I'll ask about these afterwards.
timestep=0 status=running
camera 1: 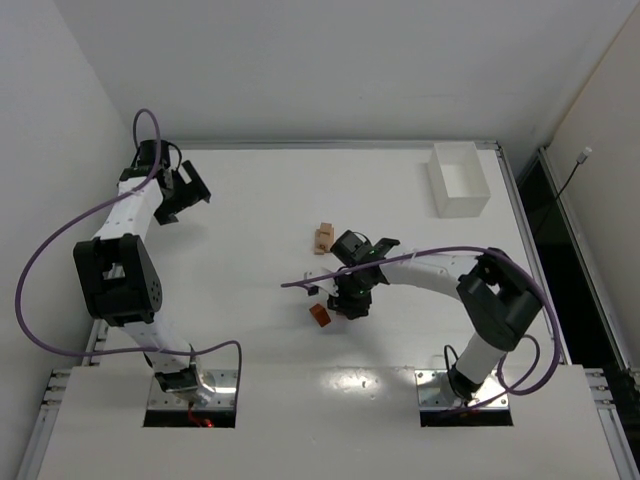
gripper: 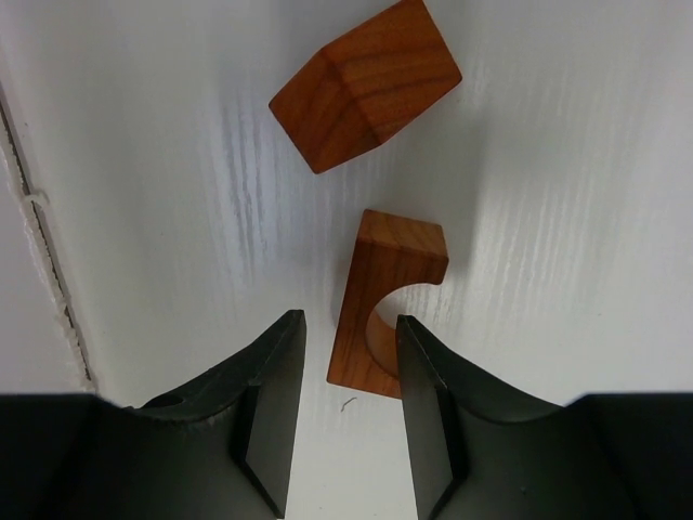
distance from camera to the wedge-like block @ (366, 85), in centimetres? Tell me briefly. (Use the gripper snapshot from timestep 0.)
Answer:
Somewhere near 11.6 centimetres.
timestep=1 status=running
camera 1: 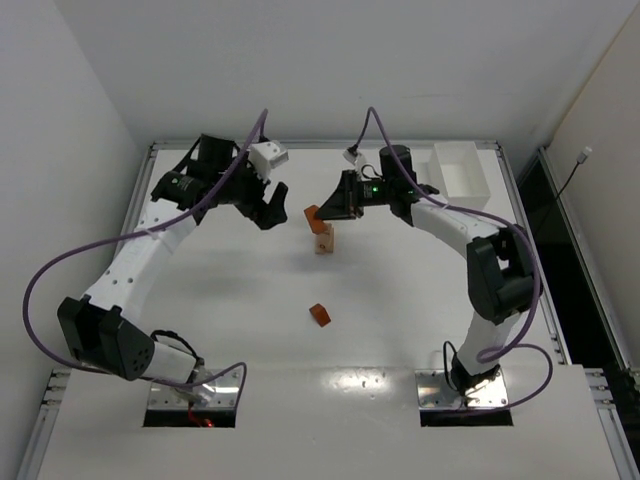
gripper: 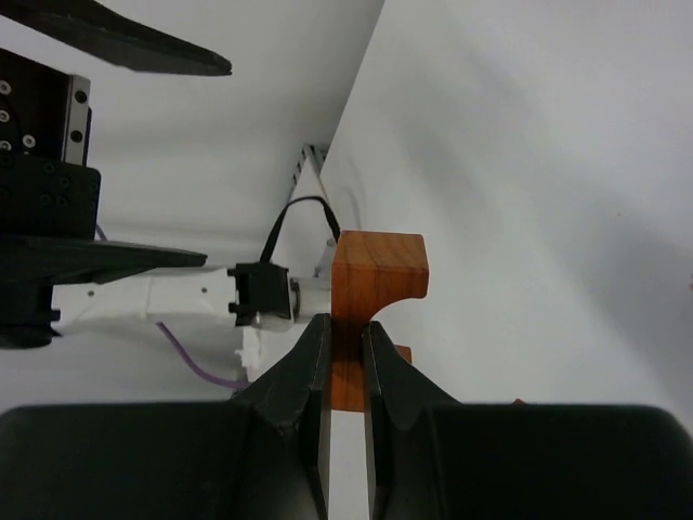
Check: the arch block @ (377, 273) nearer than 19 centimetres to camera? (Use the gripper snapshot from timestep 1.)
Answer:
yes
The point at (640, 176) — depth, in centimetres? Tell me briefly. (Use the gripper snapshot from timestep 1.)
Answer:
26.3 centimetres.
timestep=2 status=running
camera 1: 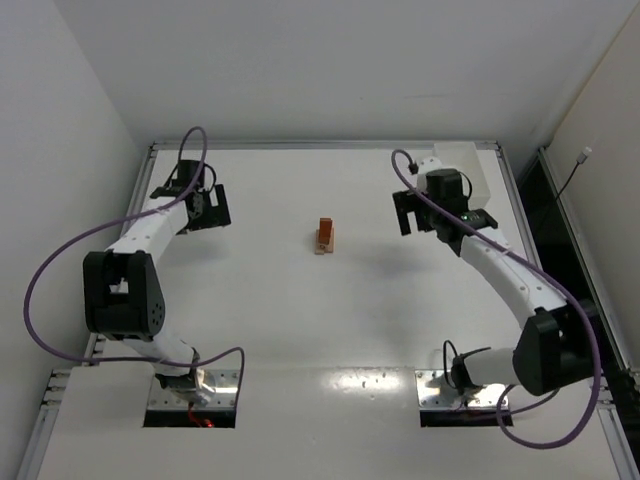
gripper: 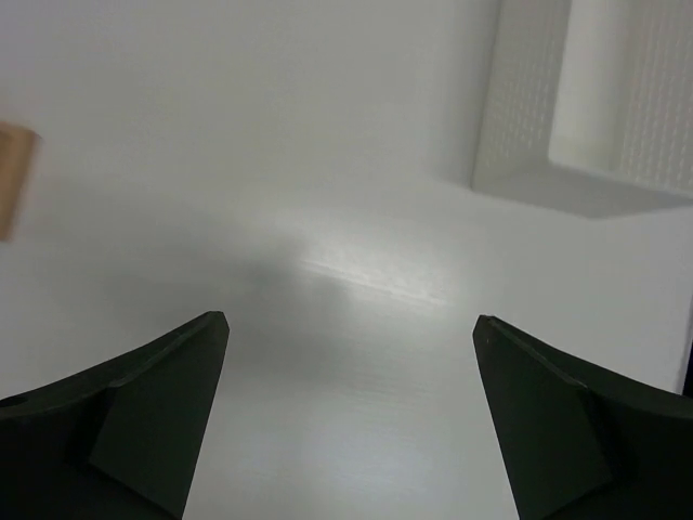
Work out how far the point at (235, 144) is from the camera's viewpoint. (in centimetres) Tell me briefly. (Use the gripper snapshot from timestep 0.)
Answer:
I'd estimate 15.0 centimetres.
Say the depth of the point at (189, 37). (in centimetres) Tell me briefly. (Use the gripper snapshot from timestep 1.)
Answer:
Around 63.5 centimetres.
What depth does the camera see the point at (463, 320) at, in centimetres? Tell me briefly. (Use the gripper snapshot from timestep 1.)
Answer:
40.2 centimetres.
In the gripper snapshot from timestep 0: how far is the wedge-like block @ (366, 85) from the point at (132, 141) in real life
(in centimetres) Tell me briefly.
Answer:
Looks like 9.2 centimetres.
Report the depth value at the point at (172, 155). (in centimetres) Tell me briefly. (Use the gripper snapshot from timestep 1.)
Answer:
76.9 centimetres from the camera.
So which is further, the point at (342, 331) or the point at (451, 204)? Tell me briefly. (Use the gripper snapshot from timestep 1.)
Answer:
The farther one is the point at (451, 204).
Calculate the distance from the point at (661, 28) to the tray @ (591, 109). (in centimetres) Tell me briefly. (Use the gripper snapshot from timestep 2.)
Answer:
Estimated: 6.8 centimetres.
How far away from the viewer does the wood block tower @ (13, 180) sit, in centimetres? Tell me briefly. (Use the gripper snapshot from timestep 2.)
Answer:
Close to 27.4 centimetres.
